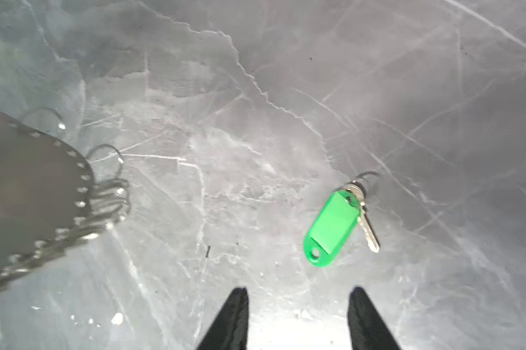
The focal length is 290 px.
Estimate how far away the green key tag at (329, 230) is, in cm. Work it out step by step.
True span ≈ 4.9 cm
Opposite edges: (310, 262), (352, 194)
Apparent span = √((352 − 310)² + (262 − 194)²) = 80 px
Depth = focal length × true span / apparent span = 290 × 4.9 / 80 = 17.8 cm
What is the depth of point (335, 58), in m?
0.198
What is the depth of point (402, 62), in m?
0.179
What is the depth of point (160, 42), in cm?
27.6
